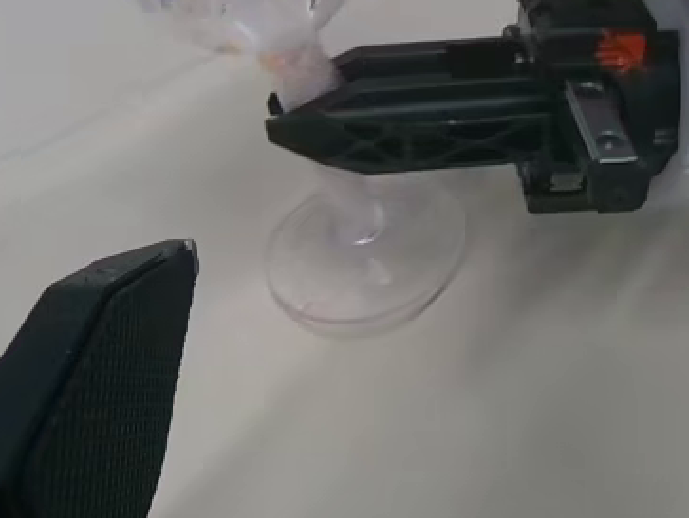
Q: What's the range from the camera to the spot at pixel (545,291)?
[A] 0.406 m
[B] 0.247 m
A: [B] 0.247 m
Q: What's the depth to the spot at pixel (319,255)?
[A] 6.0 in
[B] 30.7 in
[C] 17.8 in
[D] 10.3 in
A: [D] 10.3 in
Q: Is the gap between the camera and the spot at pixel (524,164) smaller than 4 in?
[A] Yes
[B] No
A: [B] No
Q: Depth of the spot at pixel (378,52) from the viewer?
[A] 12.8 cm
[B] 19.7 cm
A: [B] 19.7 cm
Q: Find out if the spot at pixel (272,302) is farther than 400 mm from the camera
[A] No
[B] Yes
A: [A] No
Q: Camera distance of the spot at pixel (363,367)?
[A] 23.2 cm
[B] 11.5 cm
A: [A] 23.2 cm
